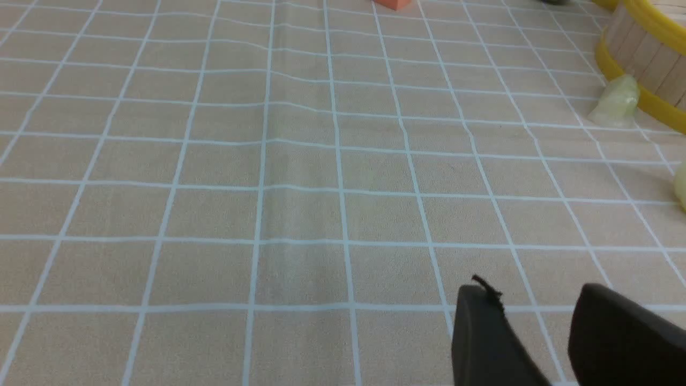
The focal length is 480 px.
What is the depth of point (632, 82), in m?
0.38
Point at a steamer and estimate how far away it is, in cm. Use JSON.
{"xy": [642, 47], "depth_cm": 38.7}
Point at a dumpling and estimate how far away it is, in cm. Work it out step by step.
Location: (617, 102)
Opposite edges: (602, 93), (634, 112)
Size in the image = sqrt((634 - 602)^2 + (112 - 93)^2) = 37 px
Actual size ≈ 2.8 cm
Depth = focal length * actual size / size in the image = 480 * 2.8 / 37 = 36.3 cm
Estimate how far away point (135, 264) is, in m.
0.24
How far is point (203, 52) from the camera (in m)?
0.38
